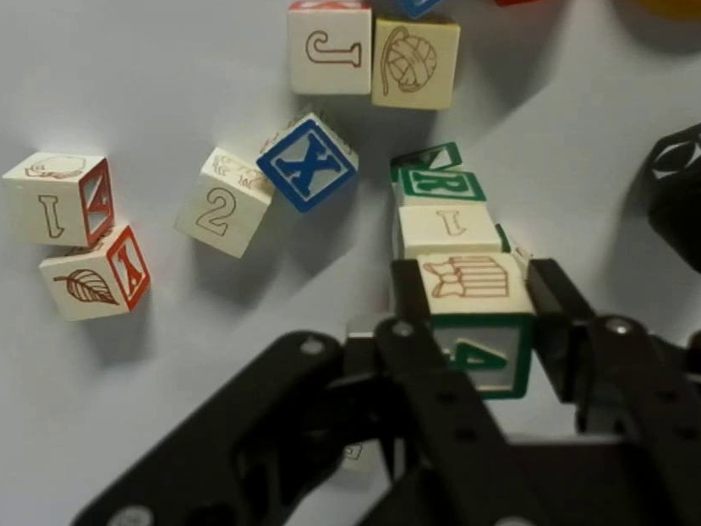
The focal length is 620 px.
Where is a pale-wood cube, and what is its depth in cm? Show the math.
Location: (415, 46)
Endpoints: (412, 107), (417, 22)
Span in pixels = sqrt((417 - 412)^2 + (107 - 22)^2) = 85 px
Real span ≈ 3.0 cm
Distance from the camera = focal length * real span / span in pixels = 620 * 3.0 / 85 = 21.9 cm
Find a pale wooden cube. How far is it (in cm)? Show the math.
Location: (95, 277)
Endpoints: (84, 247), (116, 314)
Span in pixels = sqrt((116 - 84)^2 + (314 - 247)^2) = 74 px
Real span ≈ 3.2 cm
Distance from the camera = focal length * real span / span in pixels = 620 * 3.2 / 74 = 26.8 cm
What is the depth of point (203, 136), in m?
0.266
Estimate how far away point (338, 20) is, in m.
0.216
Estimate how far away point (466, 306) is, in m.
0.160
